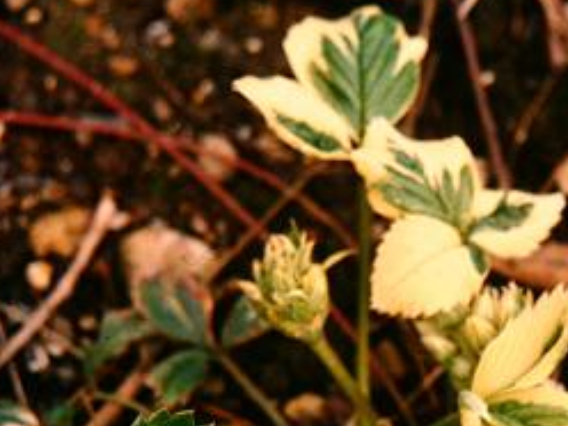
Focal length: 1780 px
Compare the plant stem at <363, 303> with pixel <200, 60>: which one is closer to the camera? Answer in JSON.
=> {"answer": "plant stem at <363, 303>"}
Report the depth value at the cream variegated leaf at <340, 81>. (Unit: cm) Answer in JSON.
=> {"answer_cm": 35.1}
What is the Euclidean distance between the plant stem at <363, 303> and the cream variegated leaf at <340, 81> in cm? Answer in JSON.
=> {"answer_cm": 4.5}
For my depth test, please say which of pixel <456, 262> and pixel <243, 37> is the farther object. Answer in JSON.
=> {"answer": "pixel <243, 37>"}
